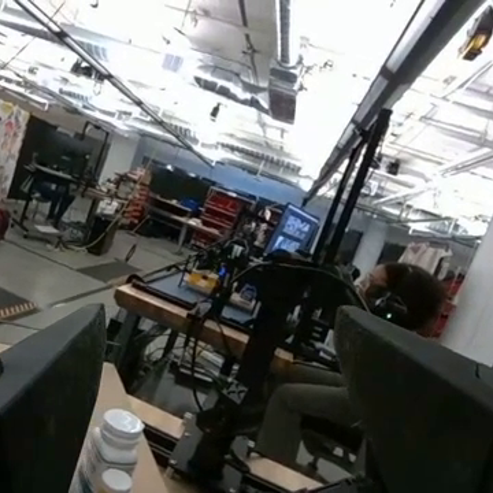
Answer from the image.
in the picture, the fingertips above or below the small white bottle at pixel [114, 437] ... above
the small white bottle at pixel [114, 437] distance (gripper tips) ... 343 mm
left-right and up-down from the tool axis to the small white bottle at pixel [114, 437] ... left 80 mm and down 245 mm
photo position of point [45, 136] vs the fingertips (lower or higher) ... higher
